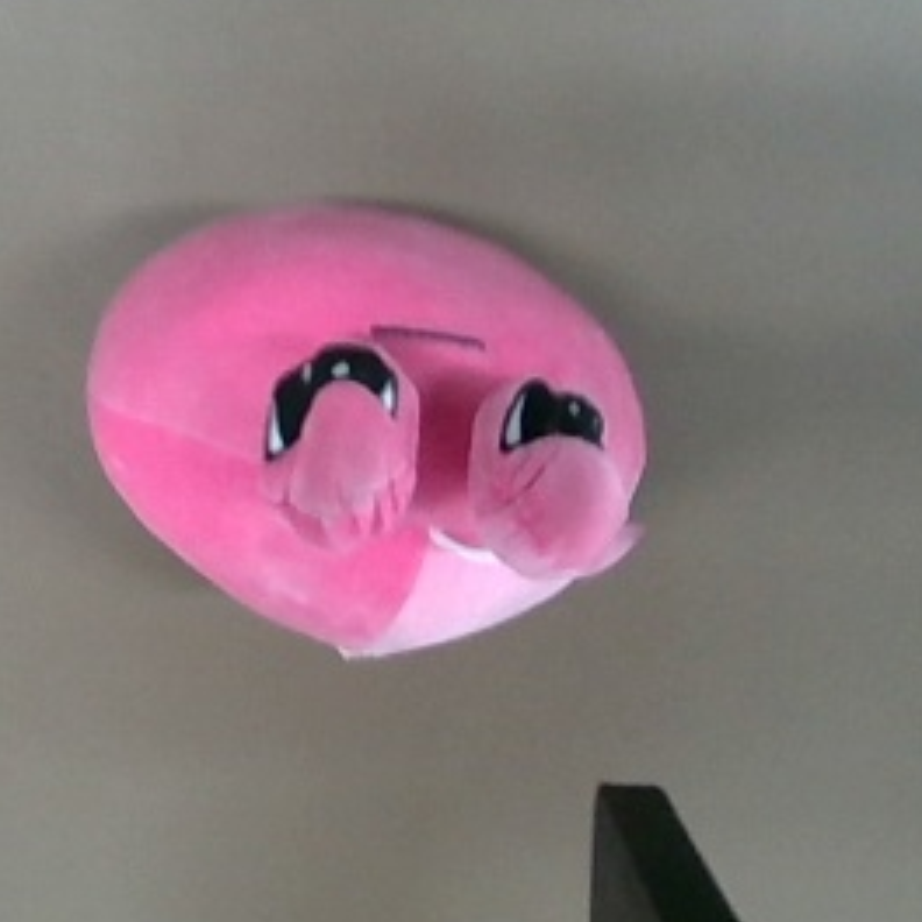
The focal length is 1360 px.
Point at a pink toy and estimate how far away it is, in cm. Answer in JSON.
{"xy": [357, 410], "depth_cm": 35.5}
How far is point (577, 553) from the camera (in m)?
0.361
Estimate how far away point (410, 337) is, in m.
0.402
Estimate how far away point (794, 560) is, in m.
0.569
